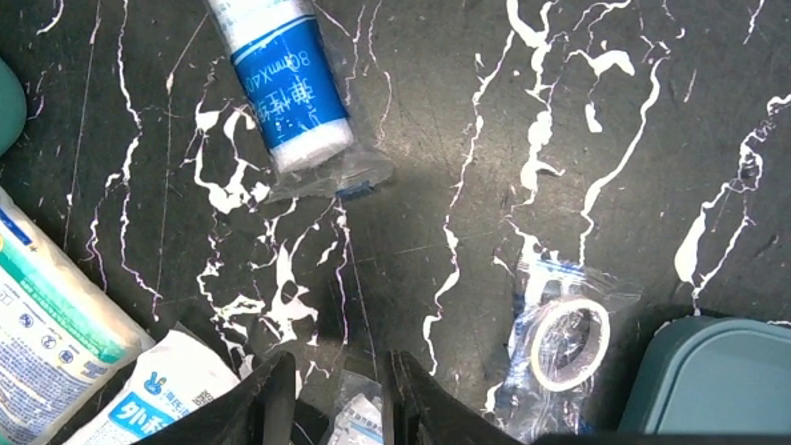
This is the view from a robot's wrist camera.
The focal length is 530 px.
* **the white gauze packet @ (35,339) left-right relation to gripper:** left
